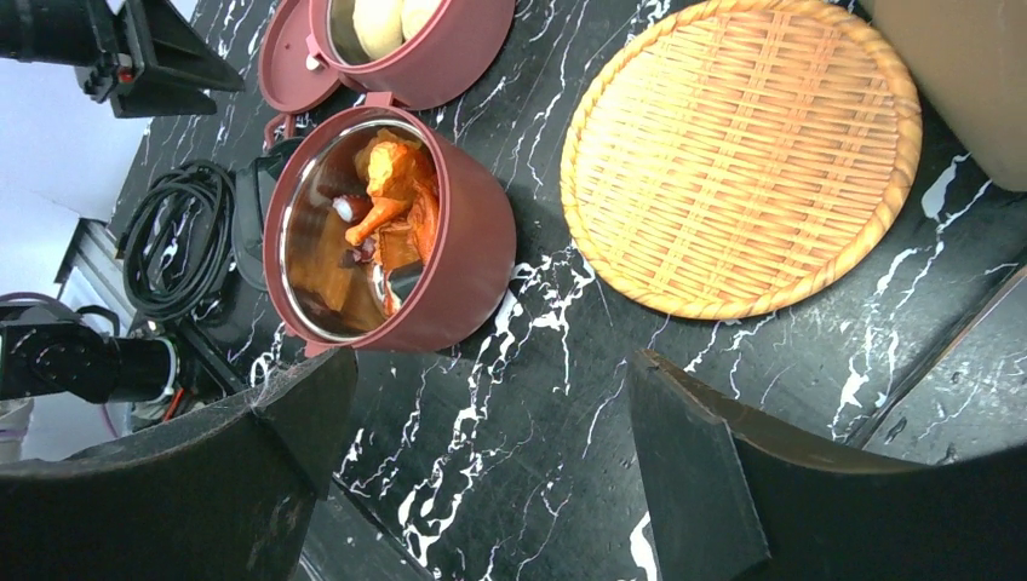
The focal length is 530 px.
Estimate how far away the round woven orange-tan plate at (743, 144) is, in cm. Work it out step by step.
True size ≈ 17.6 cm
Opposite edges: (562, 159), (917, 159)
Size in pixels = 917 − 562 = 355 px
Depth = focal length × true size / size in pixels = 530 × 17.6 / 355 = 26.3 cm
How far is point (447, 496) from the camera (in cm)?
35.6
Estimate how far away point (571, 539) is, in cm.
31.0
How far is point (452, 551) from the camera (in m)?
0.348
